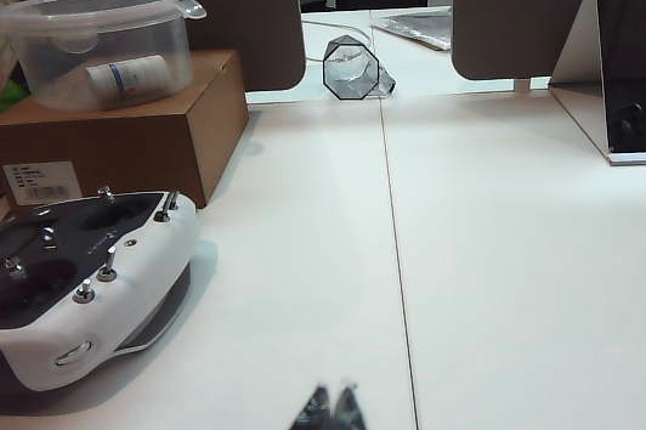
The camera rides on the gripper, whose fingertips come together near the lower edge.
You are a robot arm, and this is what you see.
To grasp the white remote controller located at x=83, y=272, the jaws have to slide left.
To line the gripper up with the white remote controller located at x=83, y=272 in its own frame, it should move 6.6 in to the left and 4.6 in down.
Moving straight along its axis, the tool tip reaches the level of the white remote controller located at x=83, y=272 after 7.4 in.
